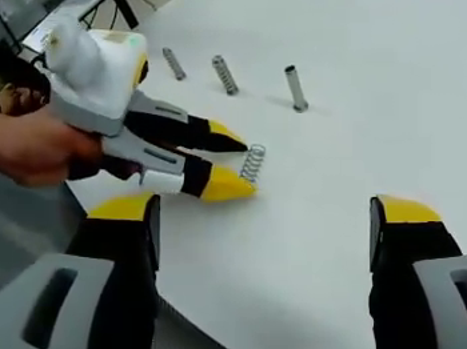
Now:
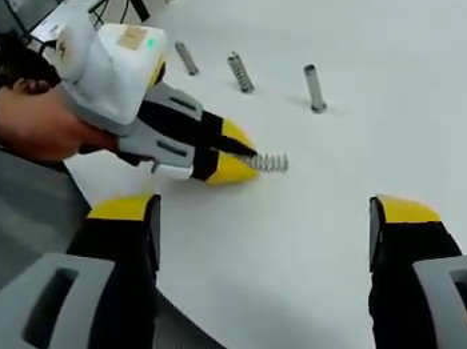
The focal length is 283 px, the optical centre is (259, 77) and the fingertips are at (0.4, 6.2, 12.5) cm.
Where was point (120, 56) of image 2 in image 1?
[107, 47]
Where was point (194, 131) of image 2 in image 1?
[181, 134]
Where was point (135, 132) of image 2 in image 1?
[123, 136]
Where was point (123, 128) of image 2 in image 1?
[111, 126]
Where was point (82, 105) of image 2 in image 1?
[70, 102]
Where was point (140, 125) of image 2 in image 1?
[127, 133]
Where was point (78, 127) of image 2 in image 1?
[66, 134]
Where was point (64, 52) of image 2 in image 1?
[55, 44]
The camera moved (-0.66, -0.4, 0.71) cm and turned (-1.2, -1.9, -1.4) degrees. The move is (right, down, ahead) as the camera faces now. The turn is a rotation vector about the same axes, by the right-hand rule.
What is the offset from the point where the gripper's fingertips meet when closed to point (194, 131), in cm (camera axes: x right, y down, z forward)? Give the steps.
Match in image 1: (181, 134)
Lens distortion: small
With the camera's turn undone = (181, 134) rotated by (1.2, 1.9, 1.4) degrees = (190, 126)
Disparity in y = 126 − 131 = -5 px, too small to triangulate
Depth ≈ 25.5 cm
Right of the camera ≈ -6.1 cm
Down from the camera ≈ 5.0 cm
From the fingertips = (right, down, depth) − fingertips = (-6.1, 5.0, 25.5) − (0.4, 6.2, 12.5) = (-6.5, -1.2, 13.0) cm
Between the fingers? no
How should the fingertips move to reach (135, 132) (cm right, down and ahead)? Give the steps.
Match in image 1: (123, 136)
Lens distortion: too large to triangulate
Depth ≈ 20.6 cm
Right of the camera ≈ -9.8 cm
Down from the camera ≈ 4.4 cm
From the fingertips = (right, down, depth) − fingertips = (-9.8, 4.4, 20.6) − (0.4, 6.2, 12.5) = (-10.2, -1.8, 8.1) cm
Between the fingers? no
